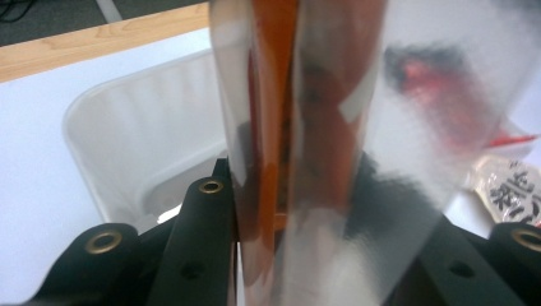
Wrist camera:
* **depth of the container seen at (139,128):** 16.6 centimeters.
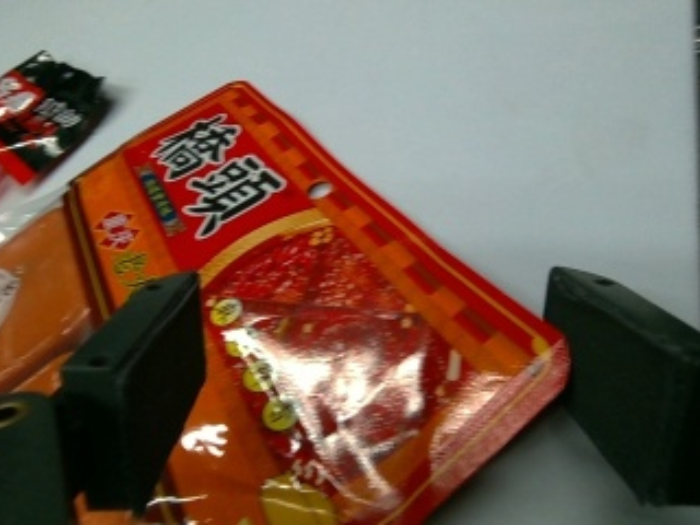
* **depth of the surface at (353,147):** 16.5 centimeters.
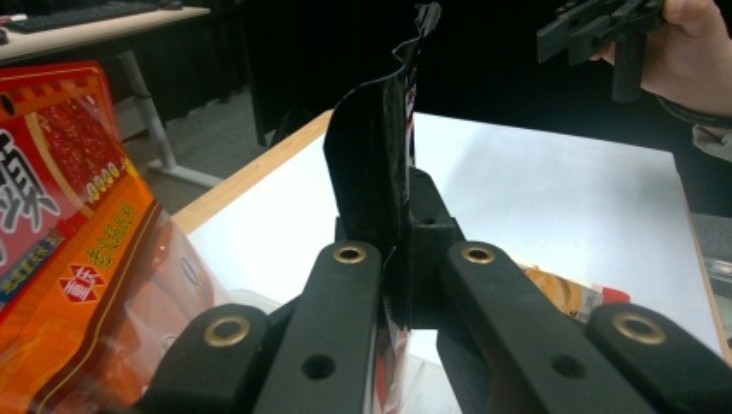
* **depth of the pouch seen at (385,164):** 8.2 centimeters.
